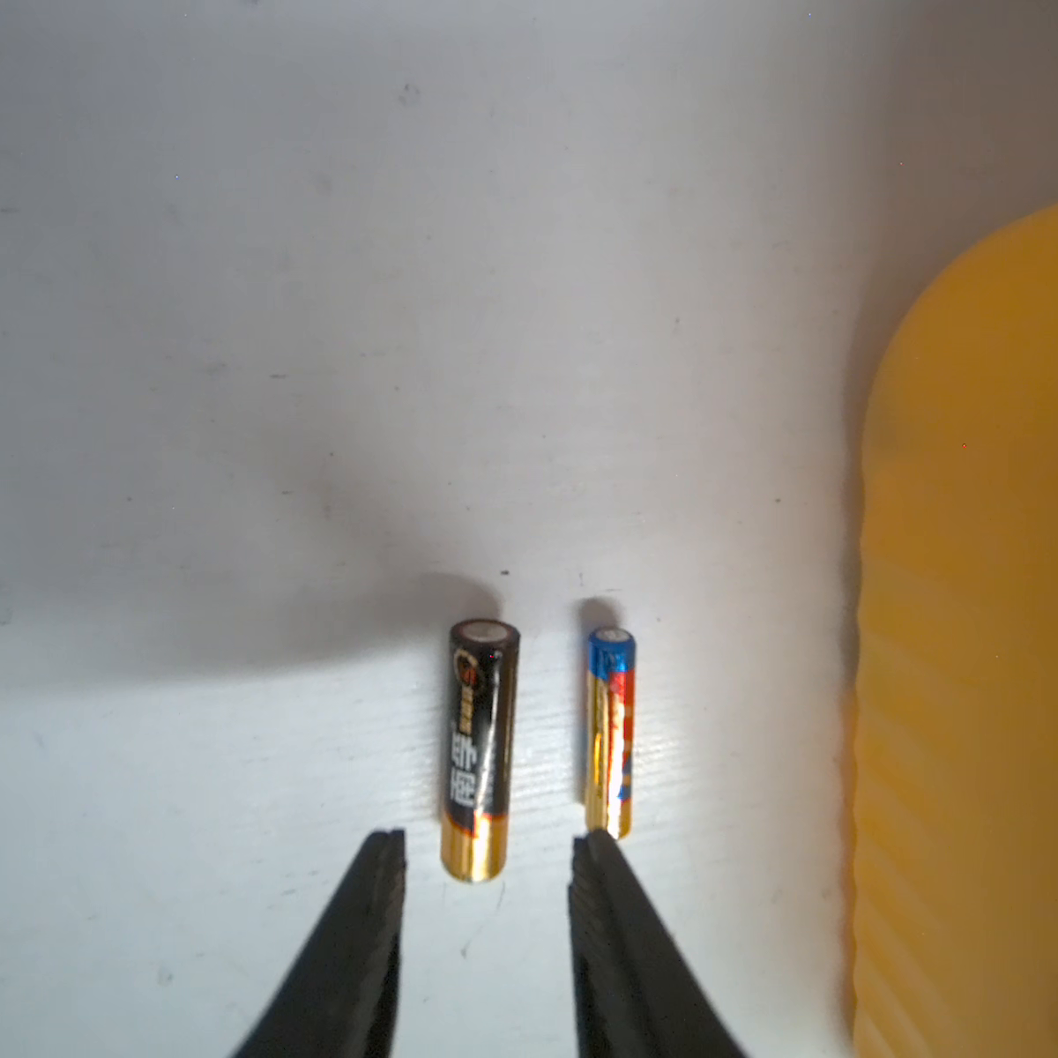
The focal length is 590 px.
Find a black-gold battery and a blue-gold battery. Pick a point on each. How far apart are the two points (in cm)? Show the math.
Black-gold battery: pixel (480, 641), depth ≈ 11.3 cm
Blue-gold battery: pixel (609, 641), depth ≈ 12.1 cm
Difference in the image plane ≈ 2.6 cm
Depth difference = 12.1 - 11.3 = 0.8 cm
Distance = √(difference in the image plane² + depth difference²) = √(2.6² + 0.8²) = 2.7 cm
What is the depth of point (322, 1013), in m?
0.061
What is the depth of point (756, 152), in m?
0.111
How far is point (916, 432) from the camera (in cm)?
10.7
